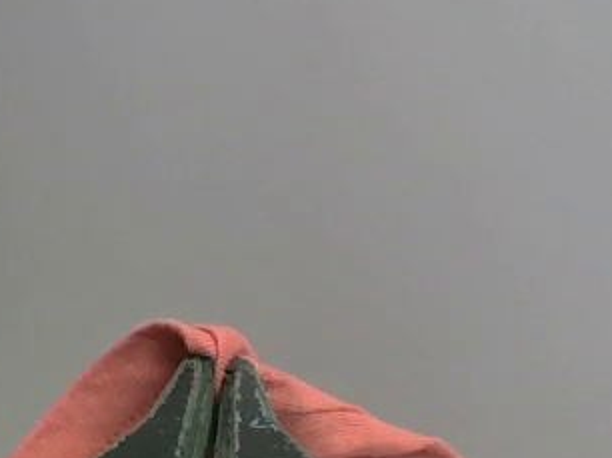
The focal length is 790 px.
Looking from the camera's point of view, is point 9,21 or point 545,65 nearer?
point 9,21

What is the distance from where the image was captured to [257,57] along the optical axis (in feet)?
1.597

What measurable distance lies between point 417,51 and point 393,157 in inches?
2.86

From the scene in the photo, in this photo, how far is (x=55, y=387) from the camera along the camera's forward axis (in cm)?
62.8

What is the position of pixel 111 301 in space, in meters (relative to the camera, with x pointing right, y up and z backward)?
(-0.148, -0.055, -0.582)

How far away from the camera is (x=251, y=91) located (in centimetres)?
49.9

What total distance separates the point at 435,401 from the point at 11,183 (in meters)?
0.378

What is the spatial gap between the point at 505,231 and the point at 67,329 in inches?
13.23

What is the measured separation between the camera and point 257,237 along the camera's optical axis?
1.831 ft

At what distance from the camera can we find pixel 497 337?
0.620m

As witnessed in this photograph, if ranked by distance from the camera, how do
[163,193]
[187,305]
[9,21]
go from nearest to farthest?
[9,21]
[163,193]
[187,305]

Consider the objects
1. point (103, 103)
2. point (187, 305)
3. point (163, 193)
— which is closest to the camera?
point (103, 103)

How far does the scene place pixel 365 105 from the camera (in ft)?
1.666

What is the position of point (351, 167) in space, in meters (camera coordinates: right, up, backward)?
(0.029, 0.041, -0.531)

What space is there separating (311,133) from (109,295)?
198mm

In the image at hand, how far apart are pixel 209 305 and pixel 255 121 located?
15.5cm

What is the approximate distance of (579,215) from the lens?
56.1cm

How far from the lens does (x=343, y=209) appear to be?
1.802 feet

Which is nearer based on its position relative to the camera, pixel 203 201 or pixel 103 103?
pixel 103 103

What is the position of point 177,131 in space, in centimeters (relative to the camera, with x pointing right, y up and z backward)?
(-8.4, 6.3, -51.0)

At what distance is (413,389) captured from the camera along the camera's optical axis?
64.6 cm

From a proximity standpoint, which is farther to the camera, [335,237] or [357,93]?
[335,237]

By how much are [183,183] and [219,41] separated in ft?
0.333
